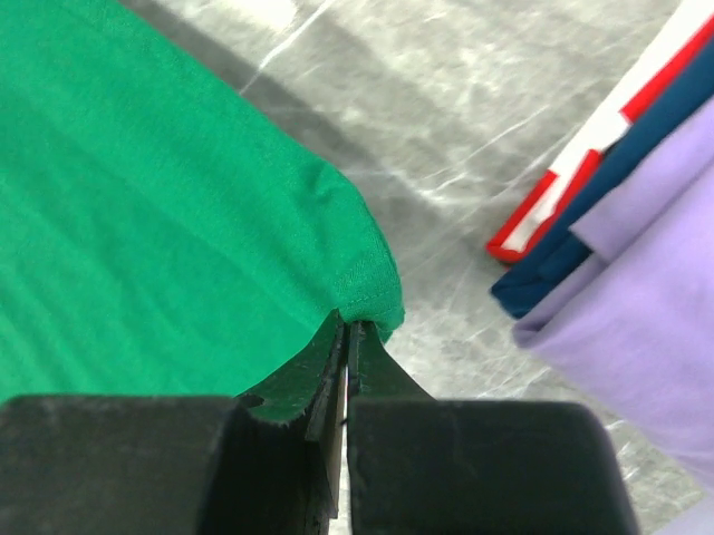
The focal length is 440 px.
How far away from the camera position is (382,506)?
2.9 cm

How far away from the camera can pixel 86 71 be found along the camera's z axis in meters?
0.18

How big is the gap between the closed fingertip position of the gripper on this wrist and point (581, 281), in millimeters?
90

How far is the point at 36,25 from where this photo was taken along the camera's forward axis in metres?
0.18

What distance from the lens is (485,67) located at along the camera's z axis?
0.20 metres

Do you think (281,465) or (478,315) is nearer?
(281,465)

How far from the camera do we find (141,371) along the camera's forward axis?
244mm

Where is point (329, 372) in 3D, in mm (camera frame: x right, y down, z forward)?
(-8, 23, 93)

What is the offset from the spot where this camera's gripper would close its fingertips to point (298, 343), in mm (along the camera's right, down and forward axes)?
(-27, 20, 65)

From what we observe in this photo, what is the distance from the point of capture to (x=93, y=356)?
0.24 metres

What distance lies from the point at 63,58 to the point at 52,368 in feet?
0.57

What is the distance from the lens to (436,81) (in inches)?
7.85

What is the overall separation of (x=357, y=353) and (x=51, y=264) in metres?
0.20

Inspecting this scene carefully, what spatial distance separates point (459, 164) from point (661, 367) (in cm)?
12.2

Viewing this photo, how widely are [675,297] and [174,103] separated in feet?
0.68

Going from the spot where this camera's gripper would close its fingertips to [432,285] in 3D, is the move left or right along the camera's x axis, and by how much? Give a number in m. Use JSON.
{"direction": "right", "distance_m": 0.041}

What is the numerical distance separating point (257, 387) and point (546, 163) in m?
0.18

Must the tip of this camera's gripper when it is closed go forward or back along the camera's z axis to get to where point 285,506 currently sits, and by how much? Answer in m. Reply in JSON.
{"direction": "back", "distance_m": 0.094}

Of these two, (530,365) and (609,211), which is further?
(530,365)

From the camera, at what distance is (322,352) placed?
10.3 centimetres

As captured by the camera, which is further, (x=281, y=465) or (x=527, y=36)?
(x=527, y=36)

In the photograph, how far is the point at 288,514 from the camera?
57mm

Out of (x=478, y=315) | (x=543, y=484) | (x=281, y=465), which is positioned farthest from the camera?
(x=478, y=315)

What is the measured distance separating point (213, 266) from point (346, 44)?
12.0cm

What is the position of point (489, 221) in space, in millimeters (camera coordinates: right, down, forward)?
(63, -23, 224)

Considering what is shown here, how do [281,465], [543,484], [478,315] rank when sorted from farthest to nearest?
[478,315], [281,465], [543,484]

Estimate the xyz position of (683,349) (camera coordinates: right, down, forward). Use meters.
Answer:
(0.126, 0.033, 0.172)
